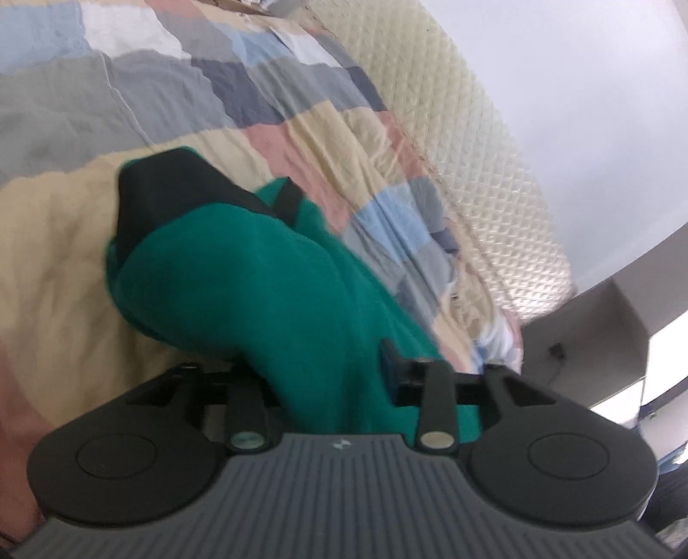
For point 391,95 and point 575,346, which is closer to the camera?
point 391,95

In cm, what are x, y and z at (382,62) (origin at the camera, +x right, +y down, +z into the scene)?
(14.0, -80.4, 102.9)

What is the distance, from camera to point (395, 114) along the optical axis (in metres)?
1.13

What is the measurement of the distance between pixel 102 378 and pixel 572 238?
1802mm

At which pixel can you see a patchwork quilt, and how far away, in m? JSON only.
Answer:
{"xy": [241, 82], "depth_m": 0.493}

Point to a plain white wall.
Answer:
(602, 86)

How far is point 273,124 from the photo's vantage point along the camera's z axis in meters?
0.54

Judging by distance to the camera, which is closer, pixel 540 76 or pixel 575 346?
pixel 540 76

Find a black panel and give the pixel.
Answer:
(172, 194)

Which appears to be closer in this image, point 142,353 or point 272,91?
point 142,353

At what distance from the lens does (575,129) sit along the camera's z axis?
1.08 meters

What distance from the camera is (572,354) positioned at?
1.57 m

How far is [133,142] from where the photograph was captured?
246 millimetres

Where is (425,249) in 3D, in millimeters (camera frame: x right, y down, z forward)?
(206, -65, 809)

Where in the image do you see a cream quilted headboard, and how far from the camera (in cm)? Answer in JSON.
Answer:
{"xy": [486, 142], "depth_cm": 113.4}

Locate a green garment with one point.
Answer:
(258, 293)

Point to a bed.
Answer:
(65,241)

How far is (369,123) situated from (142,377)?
2.748 ft

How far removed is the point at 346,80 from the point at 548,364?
73.50 inches

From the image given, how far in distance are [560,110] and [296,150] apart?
126.6cm

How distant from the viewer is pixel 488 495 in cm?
4.3

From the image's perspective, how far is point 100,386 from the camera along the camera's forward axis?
0.14 m

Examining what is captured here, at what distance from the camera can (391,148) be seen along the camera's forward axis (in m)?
0.86
